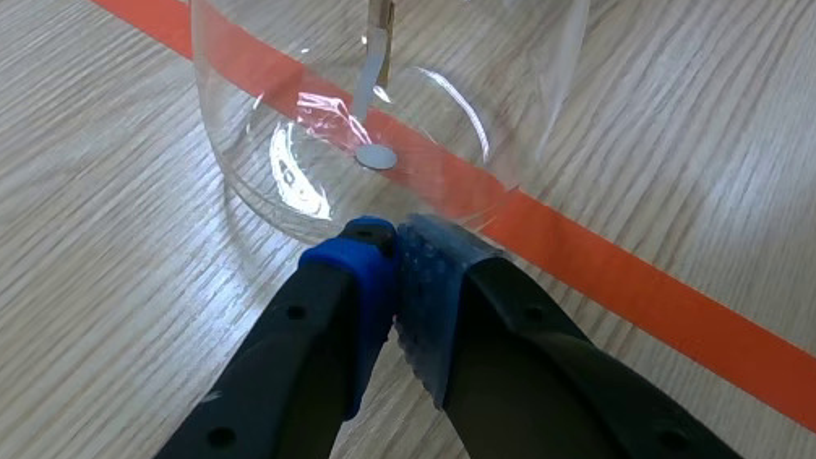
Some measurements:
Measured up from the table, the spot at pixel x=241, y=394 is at 80 millimetres.
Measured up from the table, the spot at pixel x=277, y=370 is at 78 millimetres.
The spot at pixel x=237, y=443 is 85 millimetres above the table.
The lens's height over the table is 154 millimetres.
